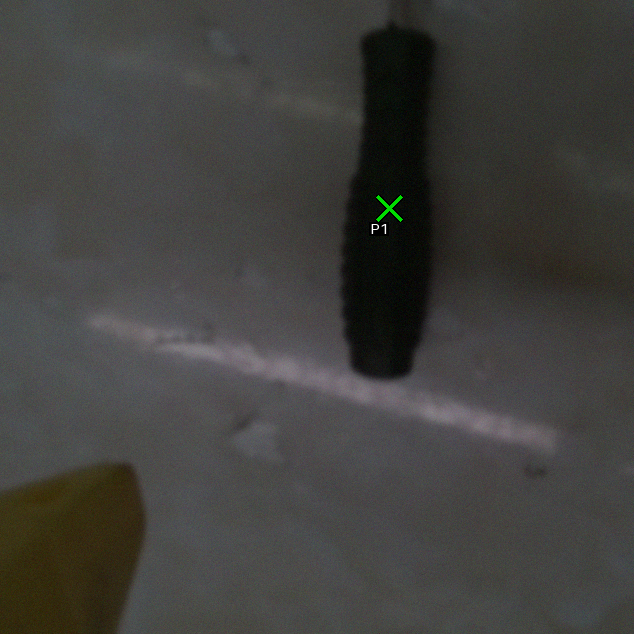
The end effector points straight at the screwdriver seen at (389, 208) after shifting 0.0 inches left and 0.9 inches up.
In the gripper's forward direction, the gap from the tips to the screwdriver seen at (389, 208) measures 2.2 inches.
